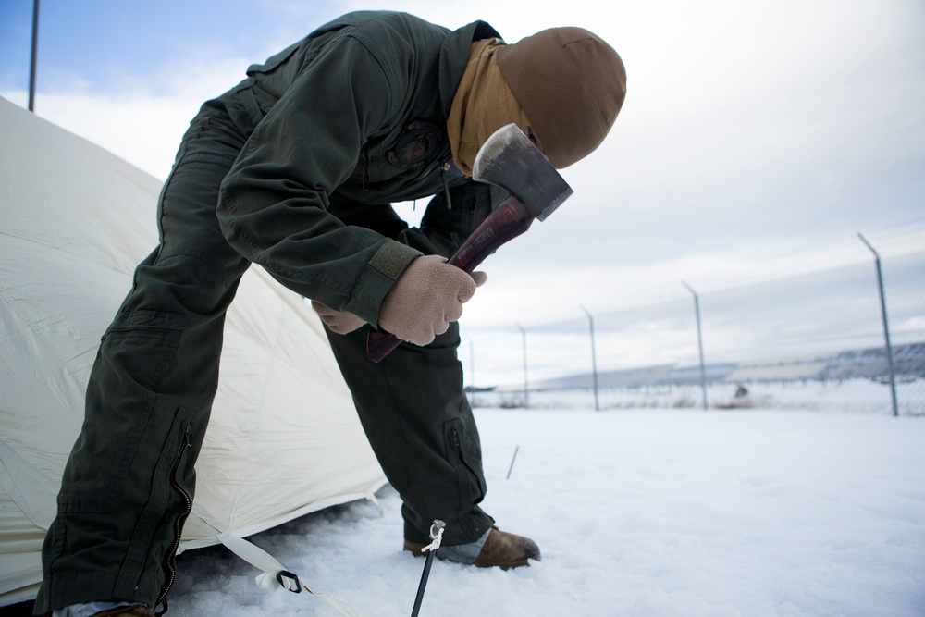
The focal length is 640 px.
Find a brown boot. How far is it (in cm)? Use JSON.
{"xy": [493, 550], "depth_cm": 133.0}
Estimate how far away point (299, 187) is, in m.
0.855
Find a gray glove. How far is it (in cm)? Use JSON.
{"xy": [427, 299], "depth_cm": 83.4}
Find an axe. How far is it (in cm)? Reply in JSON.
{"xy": [509, 215], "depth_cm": 90.4}
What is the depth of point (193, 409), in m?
1.013
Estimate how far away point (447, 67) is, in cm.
107.2
